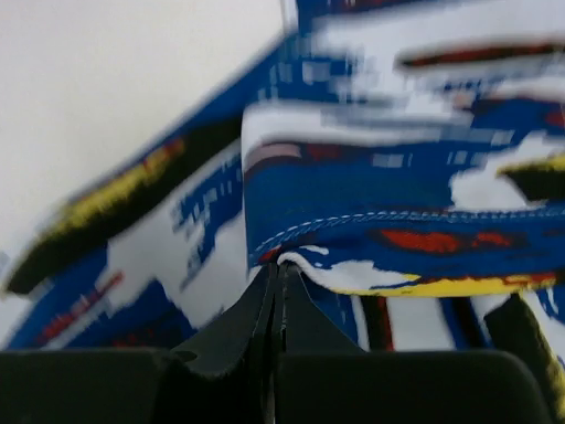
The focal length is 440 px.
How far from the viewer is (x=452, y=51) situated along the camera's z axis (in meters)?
0.215

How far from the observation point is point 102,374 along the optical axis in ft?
0.109

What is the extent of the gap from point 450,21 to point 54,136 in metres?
0.226

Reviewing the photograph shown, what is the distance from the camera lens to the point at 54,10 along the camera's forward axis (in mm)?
273

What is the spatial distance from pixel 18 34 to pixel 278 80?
0.172 m

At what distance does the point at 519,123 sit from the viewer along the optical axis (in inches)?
8.09

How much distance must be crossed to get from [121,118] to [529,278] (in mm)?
224

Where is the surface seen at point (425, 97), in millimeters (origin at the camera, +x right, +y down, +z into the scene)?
(70, -56, 213)

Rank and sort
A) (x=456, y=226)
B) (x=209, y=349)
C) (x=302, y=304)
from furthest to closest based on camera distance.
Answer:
(x=456, y=226) → (x=302, y=304) → (x=209, y=349)

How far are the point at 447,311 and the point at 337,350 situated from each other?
5.08 inches

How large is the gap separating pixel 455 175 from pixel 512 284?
0.181ft

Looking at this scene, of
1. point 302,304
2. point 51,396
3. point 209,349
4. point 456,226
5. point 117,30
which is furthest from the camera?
point 117,30

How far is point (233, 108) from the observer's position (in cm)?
23.6

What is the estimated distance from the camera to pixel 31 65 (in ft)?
0.876

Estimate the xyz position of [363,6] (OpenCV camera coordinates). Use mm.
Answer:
(43, -108, 228)

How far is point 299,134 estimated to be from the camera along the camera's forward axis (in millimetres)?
213

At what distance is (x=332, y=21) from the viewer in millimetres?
231

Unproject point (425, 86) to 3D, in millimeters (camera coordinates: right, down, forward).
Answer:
(71, -62, 214)

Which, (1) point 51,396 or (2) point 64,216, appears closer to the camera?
(1) point 51,396

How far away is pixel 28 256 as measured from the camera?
239 millimetres

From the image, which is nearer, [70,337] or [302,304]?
[302,304]

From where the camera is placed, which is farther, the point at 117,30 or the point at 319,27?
the point at 117,30

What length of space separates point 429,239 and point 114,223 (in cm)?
16.1
